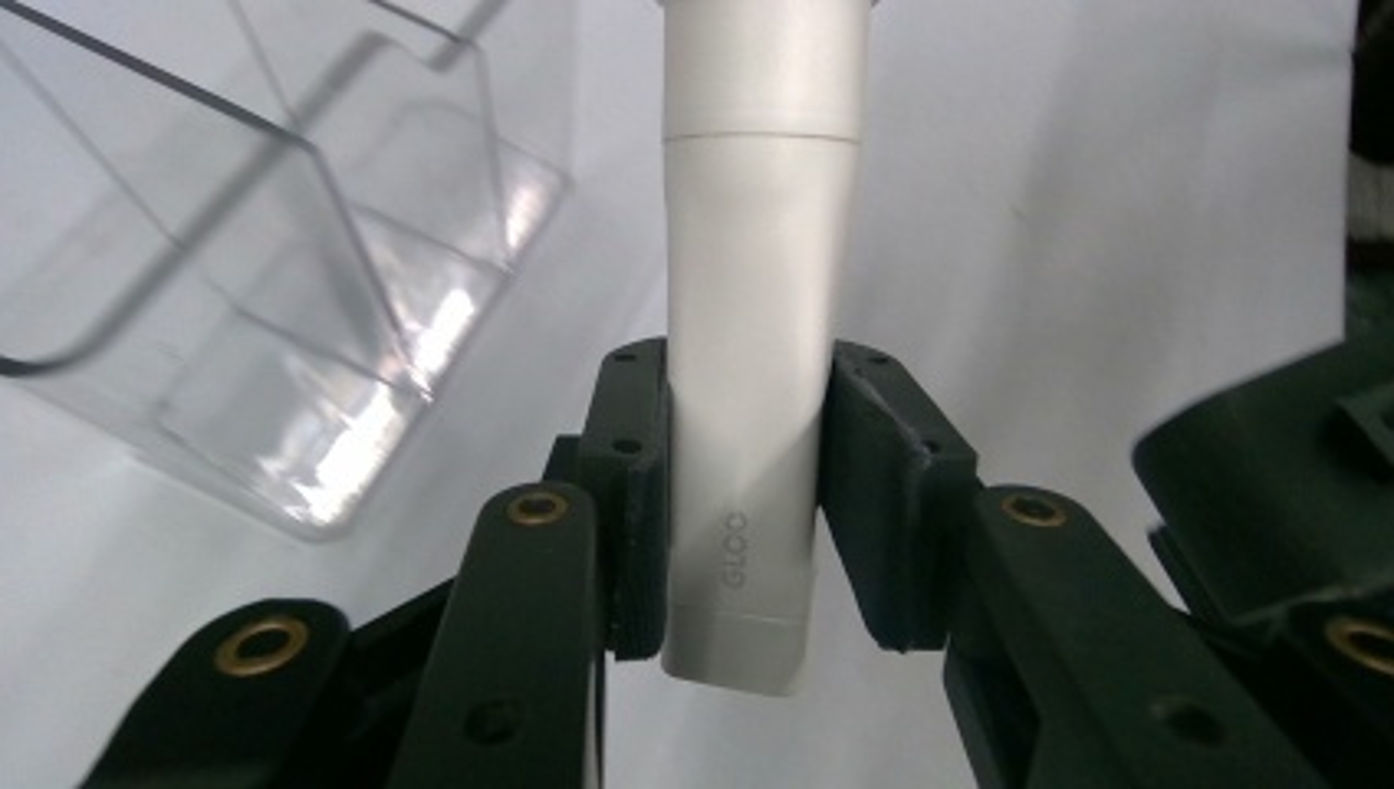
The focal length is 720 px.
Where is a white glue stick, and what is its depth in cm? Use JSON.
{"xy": [767, 57], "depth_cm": 8.2}
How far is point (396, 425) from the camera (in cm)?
17.9
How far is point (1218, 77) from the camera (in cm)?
29.3
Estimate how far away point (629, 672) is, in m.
0.169
